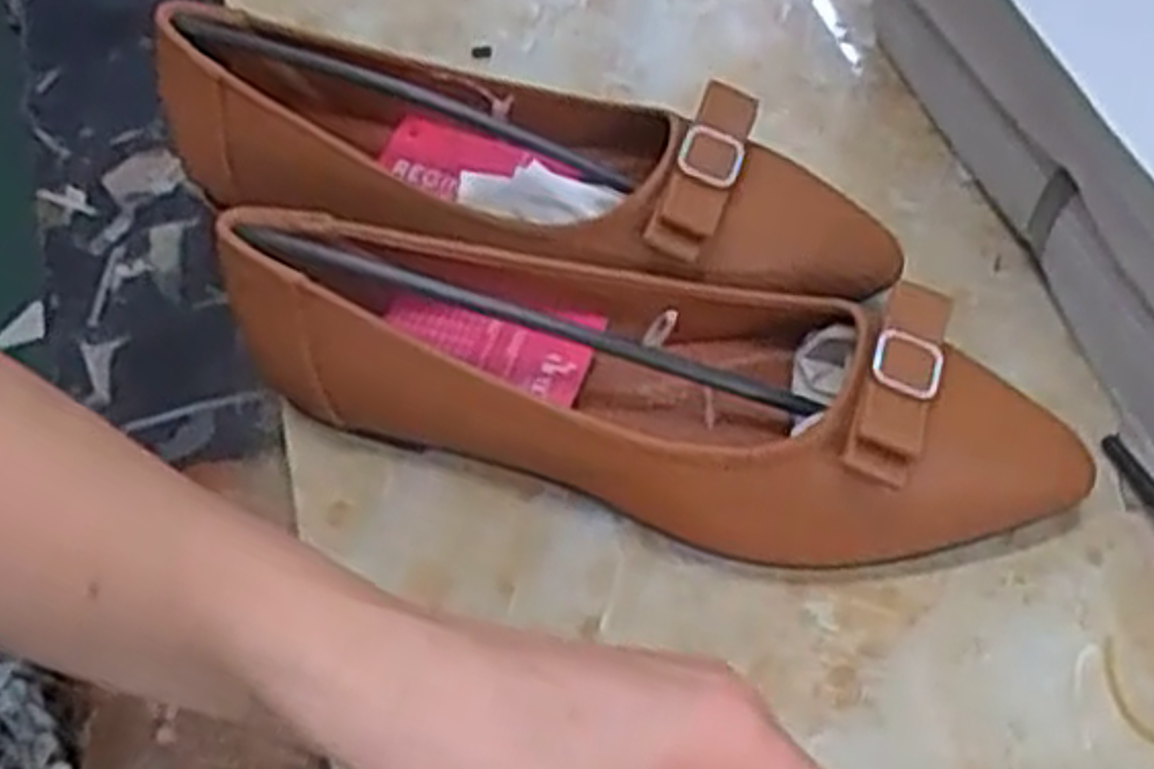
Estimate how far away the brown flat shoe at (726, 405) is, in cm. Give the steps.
Opposite edges: (252, 355), (1090, 455)
True span across the line of sight ≈ 26.0 cm
Span in pixels = √((1090 − 252)² + (455 − 355)²) = 844 px
Focal length ≈ 1380 px
Distance from the camera = focal length × true span ÷ span in pixels = 1380 × 26.0 ÷ 844 = 42.5 cm
